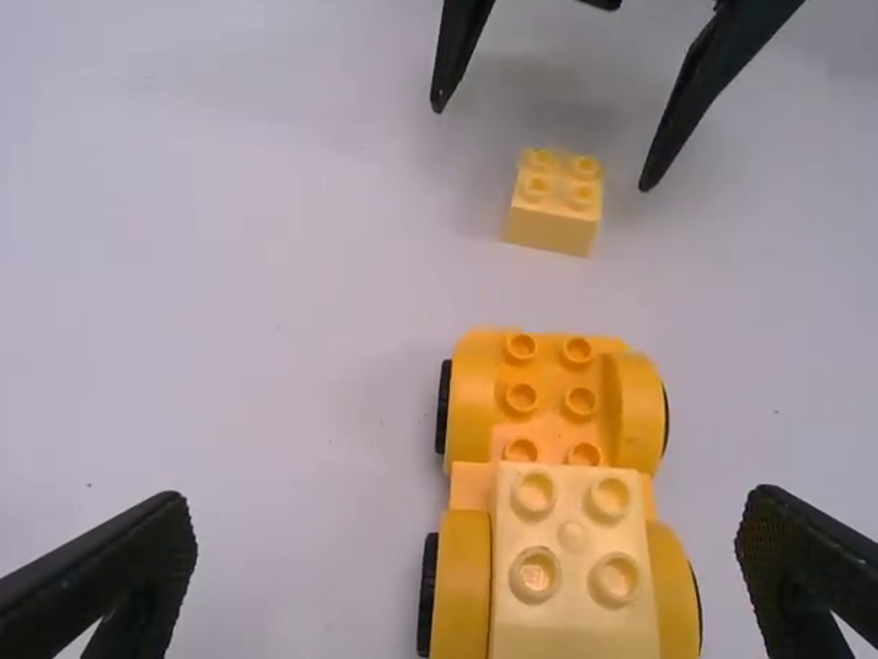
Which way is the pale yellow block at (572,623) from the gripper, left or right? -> right
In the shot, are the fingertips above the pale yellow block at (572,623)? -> yes
